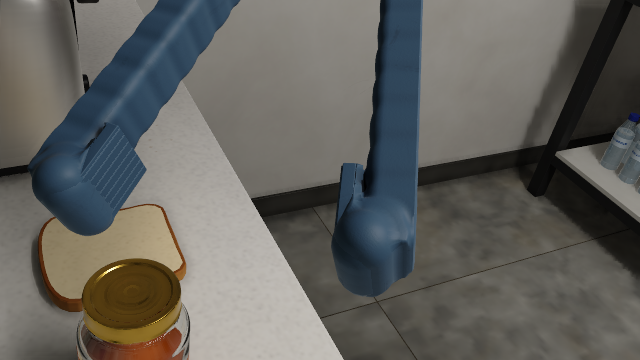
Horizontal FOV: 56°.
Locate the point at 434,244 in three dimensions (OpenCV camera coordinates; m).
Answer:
(0.386, 0.217, 2.013)

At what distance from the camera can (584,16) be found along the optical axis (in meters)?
2.122

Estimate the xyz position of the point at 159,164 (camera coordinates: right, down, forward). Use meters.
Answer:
(-0.176, -0.017, 0.654)

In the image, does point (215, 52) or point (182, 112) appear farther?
point (215, 52)

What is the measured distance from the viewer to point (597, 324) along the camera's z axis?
5.983ft

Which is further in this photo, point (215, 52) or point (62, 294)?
point (215, 52)

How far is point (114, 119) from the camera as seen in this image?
286 millimetres

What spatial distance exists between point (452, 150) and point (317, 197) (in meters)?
0.568

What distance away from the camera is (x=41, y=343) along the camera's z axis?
455 millimetres

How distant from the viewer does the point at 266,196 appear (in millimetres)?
1954

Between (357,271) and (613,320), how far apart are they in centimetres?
189.0

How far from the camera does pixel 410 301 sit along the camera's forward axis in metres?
1.788

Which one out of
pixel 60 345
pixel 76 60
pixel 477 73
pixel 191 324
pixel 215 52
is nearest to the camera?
pixel 60 345

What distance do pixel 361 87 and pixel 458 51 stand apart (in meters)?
0.361

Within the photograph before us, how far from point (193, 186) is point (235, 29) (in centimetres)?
100.6

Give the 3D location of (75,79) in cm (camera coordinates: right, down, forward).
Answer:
(-24.0, -9.9, 58.6)

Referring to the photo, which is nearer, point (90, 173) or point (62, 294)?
point (90, 173)

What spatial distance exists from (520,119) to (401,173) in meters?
2.213

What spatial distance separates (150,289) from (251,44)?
129.9cm

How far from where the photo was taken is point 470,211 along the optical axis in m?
2.190

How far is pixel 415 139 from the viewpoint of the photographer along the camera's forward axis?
0.255 meters

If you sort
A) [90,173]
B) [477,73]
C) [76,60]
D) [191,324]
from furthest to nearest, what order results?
[477,73]
[76,60]
[191,324]
[90,173]

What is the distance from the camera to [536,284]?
1927mm
